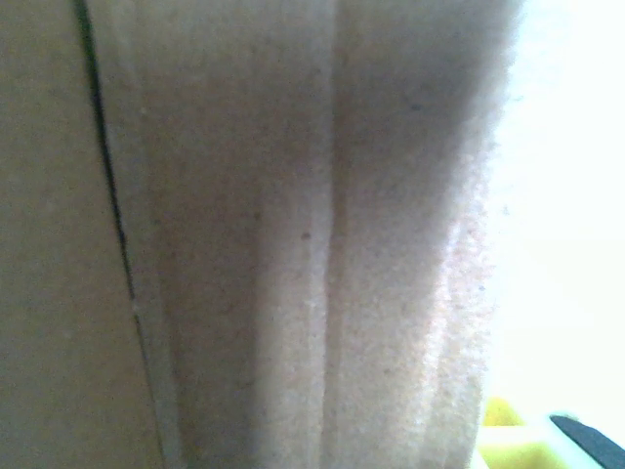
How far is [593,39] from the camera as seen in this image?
0.429 feet

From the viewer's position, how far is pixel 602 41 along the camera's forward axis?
0.131m
